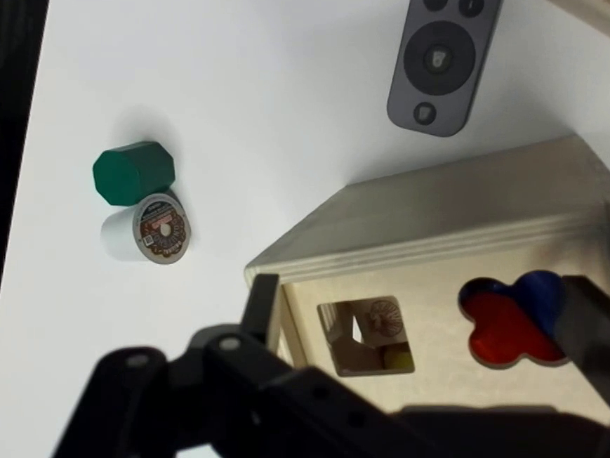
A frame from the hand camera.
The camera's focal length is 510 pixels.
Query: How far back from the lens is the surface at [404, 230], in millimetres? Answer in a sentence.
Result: The depth of the surface at [404, 230] is 198 millimetres.
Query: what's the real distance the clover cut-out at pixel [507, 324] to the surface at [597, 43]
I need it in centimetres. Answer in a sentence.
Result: Measured in 3D, the distance from the clover cut-out at pixel [507, 324] to the surface at [597, 43] is 15.1 centimetres.
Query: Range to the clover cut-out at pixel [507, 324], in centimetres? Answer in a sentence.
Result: The clover cut-out at pixel [507, 324] sits 26.5 centimetres from the camera.
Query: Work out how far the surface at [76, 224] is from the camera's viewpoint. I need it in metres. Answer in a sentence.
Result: The z-distance from the camera to the surface at [76, 224] is 0.430 metres.
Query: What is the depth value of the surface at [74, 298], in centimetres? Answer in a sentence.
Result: Looking through the camera, the surface at [74, 298] is about 45.9 centimetres away.
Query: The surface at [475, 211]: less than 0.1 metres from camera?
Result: no
